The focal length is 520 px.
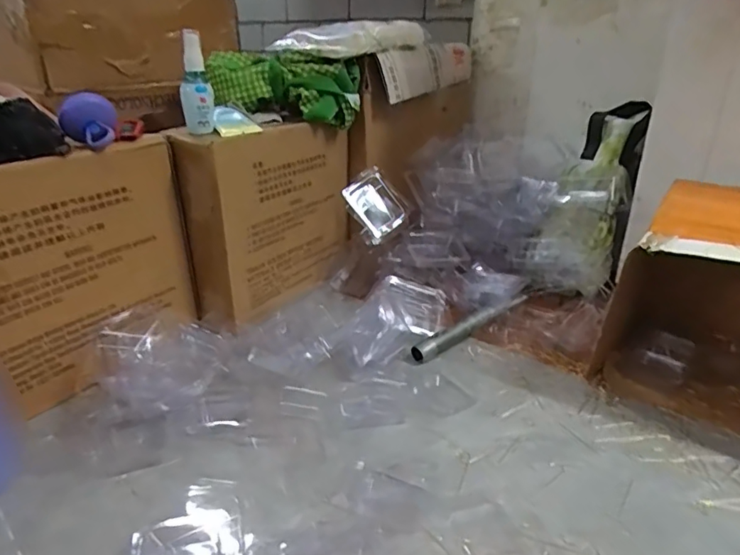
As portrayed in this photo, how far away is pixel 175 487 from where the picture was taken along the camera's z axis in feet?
1.64

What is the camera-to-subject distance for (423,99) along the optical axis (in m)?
0.92

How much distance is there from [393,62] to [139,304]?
0.52m

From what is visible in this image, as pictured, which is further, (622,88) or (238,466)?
(622,88)

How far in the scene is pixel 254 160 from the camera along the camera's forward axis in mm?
696

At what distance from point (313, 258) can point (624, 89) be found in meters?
0.60

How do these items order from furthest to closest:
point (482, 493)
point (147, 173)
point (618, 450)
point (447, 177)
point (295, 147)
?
point (447, 177), point (295, 147), point (147, 173), point (618, 450), point (482, 493)

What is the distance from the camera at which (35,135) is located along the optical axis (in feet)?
1.79

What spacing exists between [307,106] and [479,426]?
509mm

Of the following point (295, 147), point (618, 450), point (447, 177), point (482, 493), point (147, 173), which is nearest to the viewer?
point (482, 493)

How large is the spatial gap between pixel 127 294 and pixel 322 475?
346mm

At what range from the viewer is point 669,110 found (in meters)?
0.77

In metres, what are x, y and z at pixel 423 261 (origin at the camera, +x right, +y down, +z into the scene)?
(0.081, -0.024, 0.786)

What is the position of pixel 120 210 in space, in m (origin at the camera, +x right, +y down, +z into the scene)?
(-0.299, -0.080, 0.626)

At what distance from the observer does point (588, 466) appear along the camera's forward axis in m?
0.53

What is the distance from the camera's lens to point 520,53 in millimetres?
995

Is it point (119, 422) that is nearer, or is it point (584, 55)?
point (119, 422)

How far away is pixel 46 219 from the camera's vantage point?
560 millimetres

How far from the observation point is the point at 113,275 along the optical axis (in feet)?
2.10

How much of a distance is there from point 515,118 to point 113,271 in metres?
0.79

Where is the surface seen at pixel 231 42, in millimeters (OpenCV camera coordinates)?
(-253, -431, 956)

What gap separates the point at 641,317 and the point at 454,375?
0.29 m

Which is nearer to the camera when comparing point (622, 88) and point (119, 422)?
point (119, 422)
